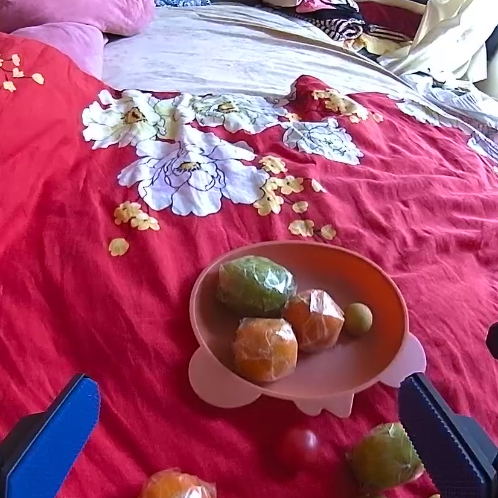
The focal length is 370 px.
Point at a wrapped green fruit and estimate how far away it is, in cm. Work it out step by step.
Position in the image: (256, 285)
Edge pixels: (216, 284), (296, 288)
Apparent span = √((296 − 216)² + (288 − 284)²) = 80 px
Real span ≈ 5.6 cm
Distance from the camera = focal length × real span / apparent span = 370 × 5.6 / 80 = 25.9 cm
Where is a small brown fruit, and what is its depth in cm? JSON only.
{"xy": [357, 319], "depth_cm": 26.3}
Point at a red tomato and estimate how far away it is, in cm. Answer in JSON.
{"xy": [299, 448], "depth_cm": 19.7}
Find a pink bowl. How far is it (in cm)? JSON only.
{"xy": [380, 291], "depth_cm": 28.0}
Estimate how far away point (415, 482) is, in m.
0.197
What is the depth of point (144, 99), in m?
0.475
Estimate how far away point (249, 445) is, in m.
0.205
